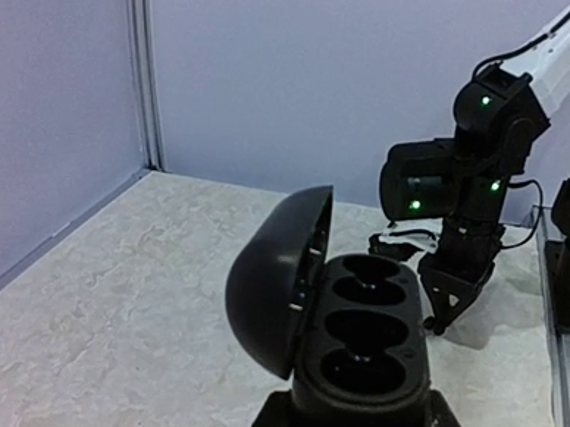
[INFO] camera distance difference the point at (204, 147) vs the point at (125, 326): 37.8 centimetres.
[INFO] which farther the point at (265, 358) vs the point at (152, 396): The point at (152, 396).
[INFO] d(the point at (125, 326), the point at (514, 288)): 49.7 centimetres.
